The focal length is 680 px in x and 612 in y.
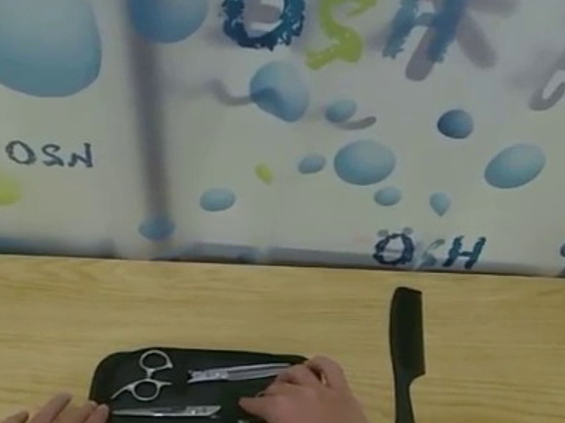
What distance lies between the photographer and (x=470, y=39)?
0.555 meters

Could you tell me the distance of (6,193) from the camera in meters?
0.670

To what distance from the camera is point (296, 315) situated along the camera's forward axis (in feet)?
2.277

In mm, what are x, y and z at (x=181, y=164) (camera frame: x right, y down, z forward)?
(-97, -50, 648)

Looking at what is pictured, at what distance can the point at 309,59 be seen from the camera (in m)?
0.548

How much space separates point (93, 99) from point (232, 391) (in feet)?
1.031

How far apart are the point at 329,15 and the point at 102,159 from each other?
0.258 meters

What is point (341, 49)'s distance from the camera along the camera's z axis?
0.543 metres

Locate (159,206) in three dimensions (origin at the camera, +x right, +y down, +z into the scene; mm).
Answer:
(-123, -6, 683)

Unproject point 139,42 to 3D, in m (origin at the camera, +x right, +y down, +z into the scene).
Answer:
(-0.111, -0.146, 0.532)

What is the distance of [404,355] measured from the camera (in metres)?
0.673

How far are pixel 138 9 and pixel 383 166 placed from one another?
11.21 inches

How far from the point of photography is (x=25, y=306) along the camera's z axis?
67.4 centimetres

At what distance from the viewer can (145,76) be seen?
1.827ft

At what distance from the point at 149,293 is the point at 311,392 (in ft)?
0.783

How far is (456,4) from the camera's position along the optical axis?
20.88 inches
